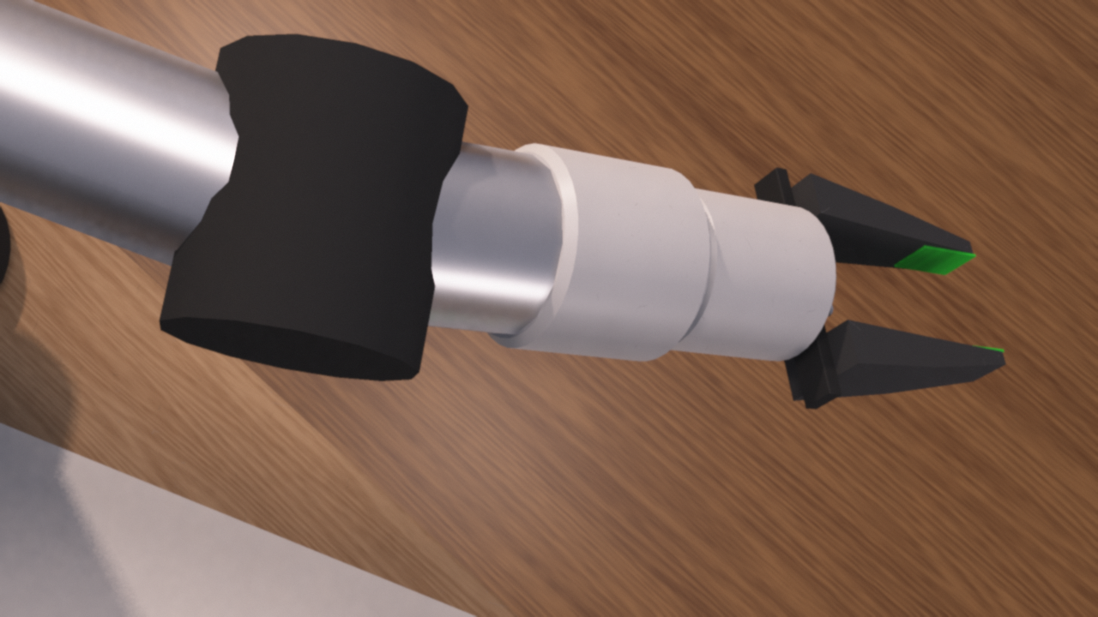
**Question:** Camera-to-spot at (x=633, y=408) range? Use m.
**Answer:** 1.61 m

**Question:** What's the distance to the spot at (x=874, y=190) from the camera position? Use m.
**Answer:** 1.67 m

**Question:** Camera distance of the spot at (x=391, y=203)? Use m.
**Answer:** 0.43 m

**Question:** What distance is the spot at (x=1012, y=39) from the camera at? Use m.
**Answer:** 1.71 m

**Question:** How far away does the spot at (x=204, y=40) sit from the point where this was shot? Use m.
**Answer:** 1.69 m

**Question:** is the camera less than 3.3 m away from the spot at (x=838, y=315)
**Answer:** yes

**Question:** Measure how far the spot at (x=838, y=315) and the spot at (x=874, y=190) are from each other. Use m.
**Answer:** 0.15 m

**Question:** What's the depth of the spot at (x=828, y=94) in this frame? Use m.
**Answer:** 1.69 m

